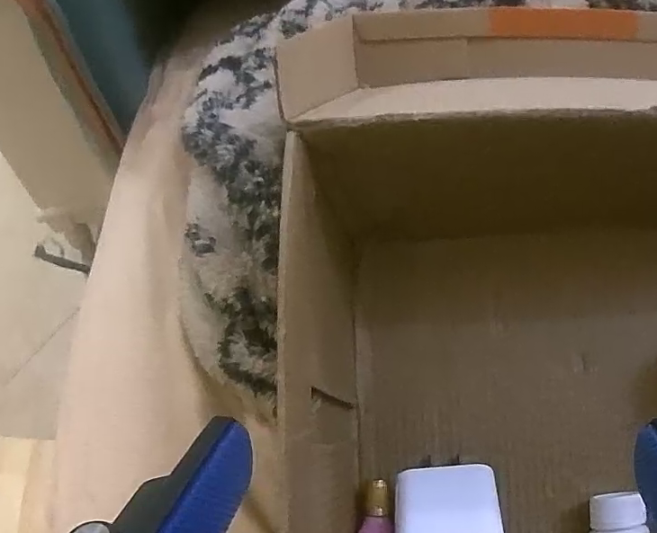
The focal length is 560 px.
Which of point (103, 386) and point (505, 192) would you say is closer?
point (505, 192)

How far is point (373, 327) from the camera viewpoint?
0.260 meters

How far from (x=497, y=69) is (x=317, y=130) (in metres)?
0.194

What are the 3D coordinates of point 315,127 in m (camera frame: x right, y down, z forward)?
(-0.005, -0.046, 0.180)

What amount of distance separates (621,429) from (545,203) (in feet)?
0.360

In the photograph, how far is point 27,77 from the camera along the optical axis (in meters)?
0.679

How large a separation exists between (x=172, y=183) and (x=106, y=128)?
0.140 meters

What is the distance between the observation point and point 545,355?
0.781ft

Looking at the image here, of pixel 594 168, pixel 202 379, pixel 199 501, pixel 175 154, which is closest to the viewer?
pixel 199 501

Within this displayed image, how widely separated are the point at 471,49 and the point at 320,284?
20.7cm

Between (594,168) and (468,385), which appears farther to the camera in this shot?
(468,385)

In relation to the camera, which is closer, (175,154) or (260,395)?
(260,395)

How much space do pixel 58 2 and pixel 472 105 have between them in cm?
38.3

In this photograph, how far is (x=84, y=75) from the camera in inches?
17.34

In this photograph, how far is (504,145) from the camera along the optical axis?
18.3 cm

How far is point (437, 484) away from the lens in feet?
0.674

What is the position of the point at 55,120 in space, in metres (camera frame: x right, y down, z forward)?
(-0.419, -0.212, 0.744)

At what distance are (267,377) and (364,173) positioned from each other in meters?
0.109

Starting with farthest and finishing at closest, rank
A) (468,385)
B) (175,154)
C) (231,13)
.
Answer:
(231,13)
(175,154)
(468,385)

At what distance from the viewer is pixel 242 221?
0.885ft

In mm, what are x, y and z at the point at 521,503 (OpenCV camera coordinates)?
(81, 106, 218)

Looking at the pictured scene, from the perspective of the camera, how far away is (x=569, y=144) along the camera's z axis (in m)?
0.179

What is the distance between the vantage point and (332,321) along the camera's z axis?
0.710 feet
